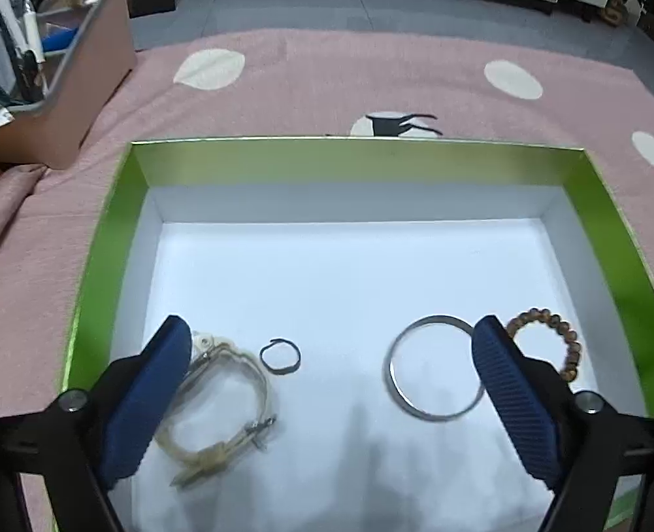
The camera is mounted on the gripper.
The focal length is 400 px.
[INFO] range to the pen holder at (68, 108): 25 centimetres
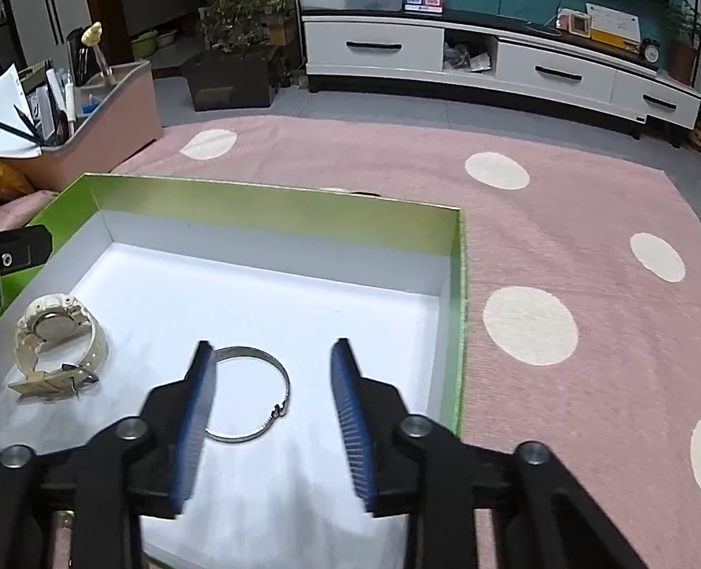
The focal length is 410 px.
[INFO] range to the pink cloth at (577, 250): 31 centimetres
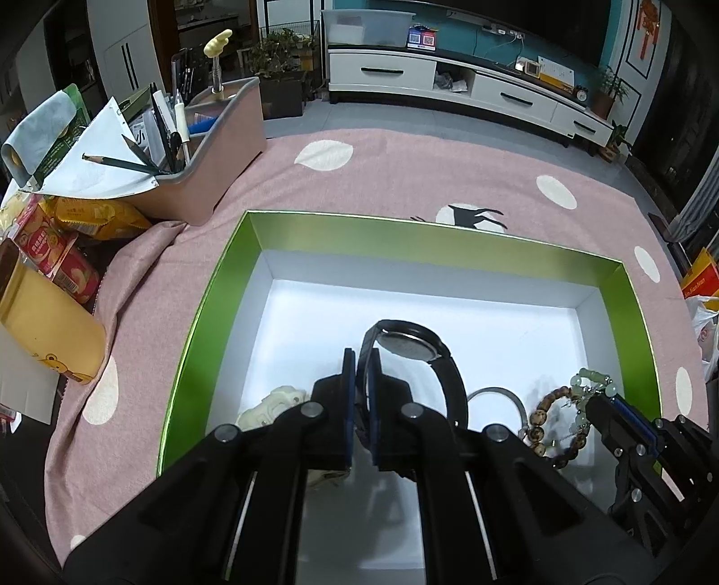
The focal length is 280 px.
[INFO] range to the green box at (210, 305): 12 centimetres
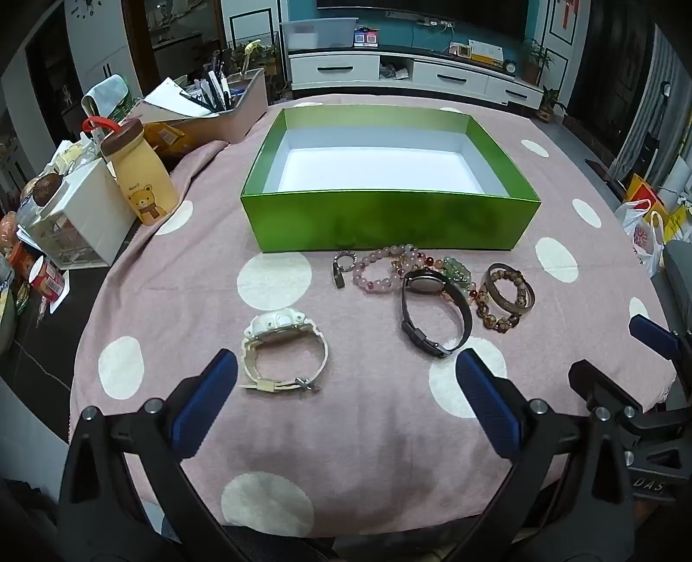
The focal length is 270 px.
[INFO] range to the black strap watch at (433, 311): 22 centimetres
